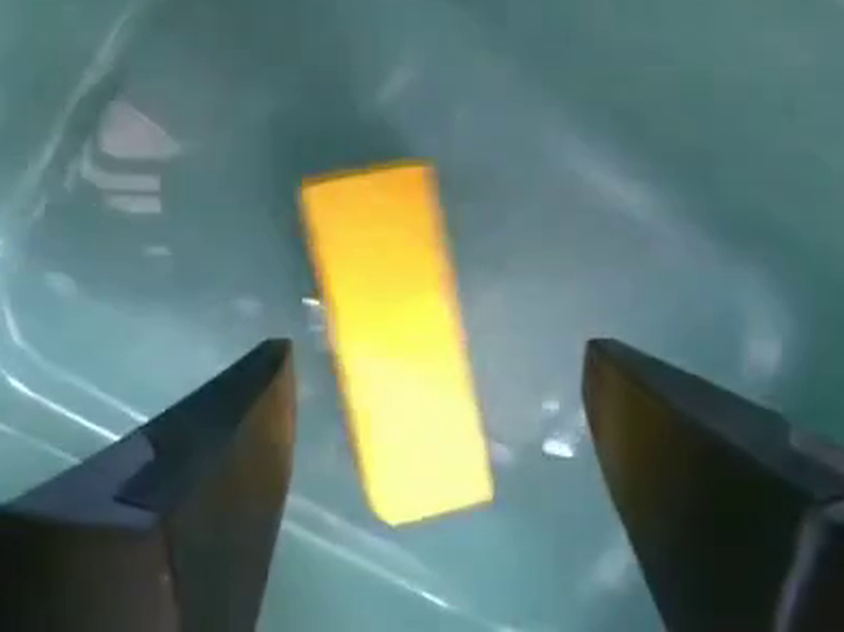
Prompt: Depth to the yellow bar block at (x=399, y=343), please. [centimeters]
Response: It's 13.9 cm away.

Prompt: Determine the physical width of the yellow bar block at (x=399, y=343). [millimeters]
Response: Maybe 27 mm.

